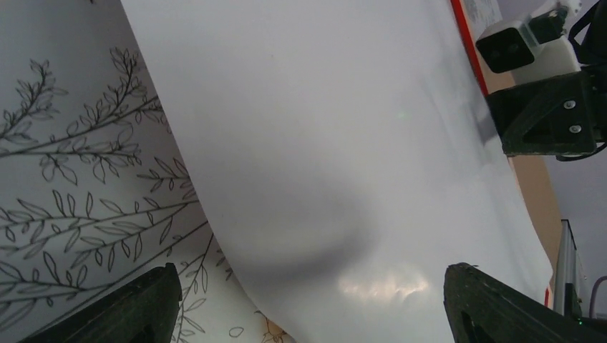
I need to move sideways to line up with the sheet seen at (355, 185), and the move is 2.5cm to the right.
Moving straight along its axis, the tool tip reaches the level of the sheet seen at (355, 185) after 8.4cm.
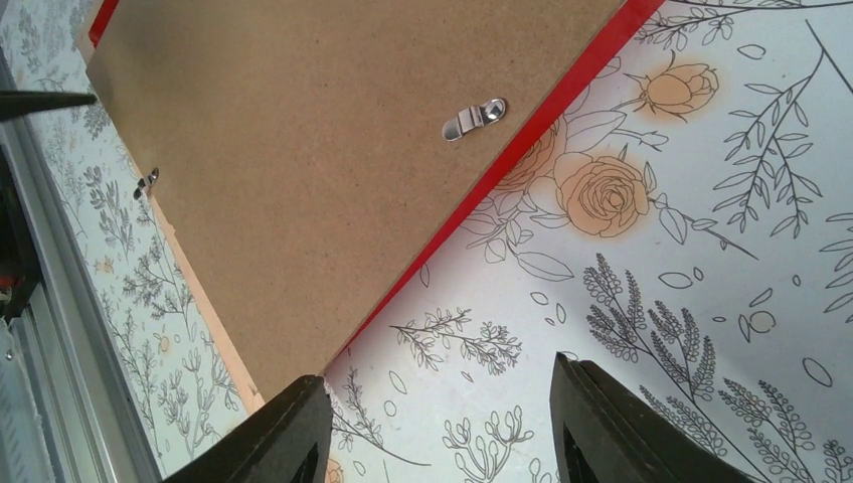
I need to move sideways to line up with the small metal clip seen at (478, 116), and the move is 1.3cm to the right.
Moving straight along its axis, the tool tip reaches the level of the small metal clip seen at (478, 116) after 7.8cm.
